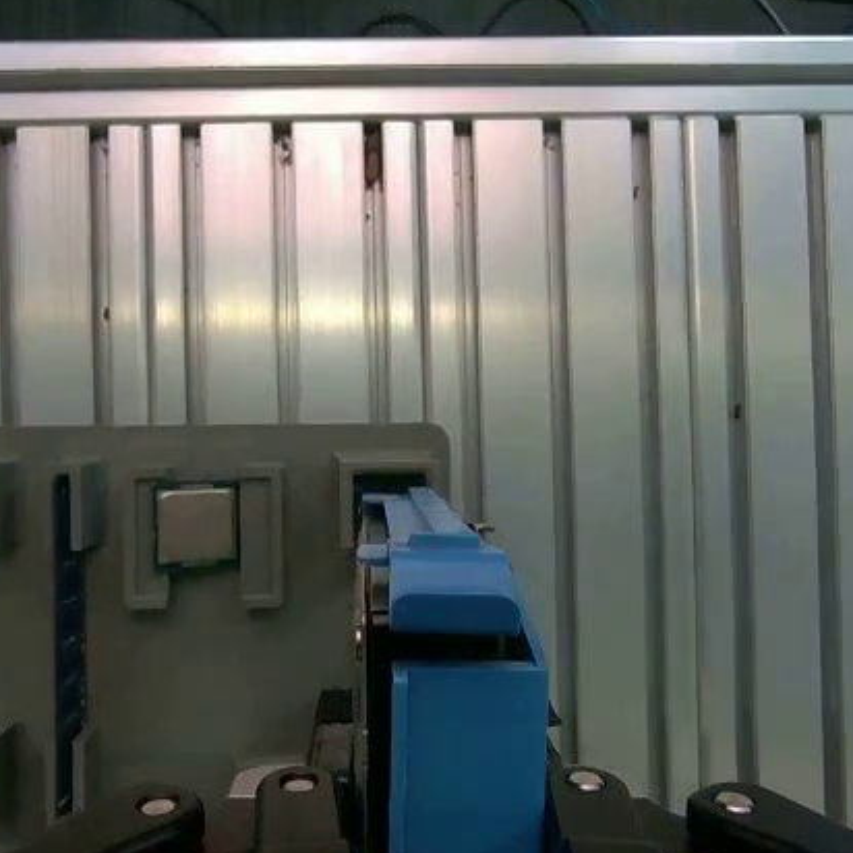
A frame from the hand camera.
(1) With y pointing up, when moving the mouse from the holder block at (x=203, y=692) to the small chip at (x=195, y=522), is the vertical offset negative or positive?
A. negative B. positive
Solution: B
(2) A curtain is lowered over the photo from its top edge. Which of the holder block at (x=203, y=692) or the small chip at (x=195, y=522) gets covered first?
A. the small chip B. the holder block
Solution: A
